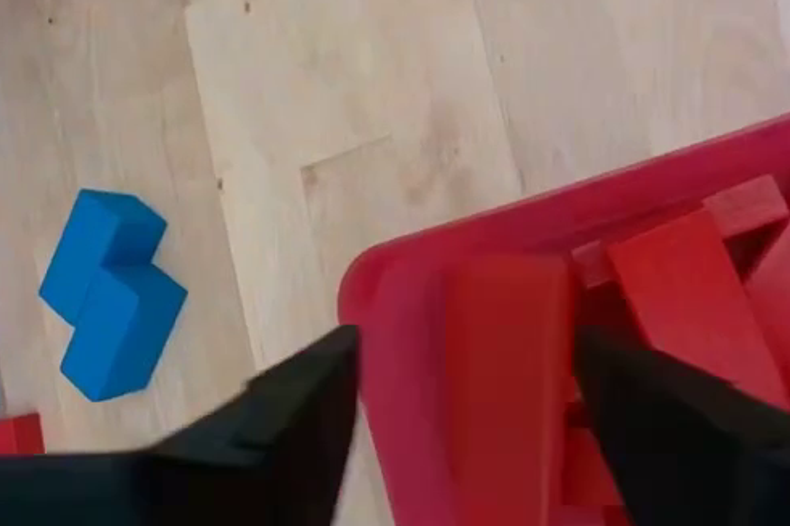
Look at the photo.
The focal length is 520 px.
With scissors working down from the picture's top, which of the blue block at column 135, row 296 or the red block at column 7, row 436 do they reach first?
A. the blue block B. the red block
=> A.
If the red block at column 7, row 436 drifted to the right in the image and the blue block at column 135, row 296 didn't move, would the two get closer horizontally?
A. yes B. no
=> A.
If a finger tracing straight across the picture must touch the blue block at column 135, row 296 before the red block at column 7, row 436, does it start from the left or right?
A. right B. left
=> A.
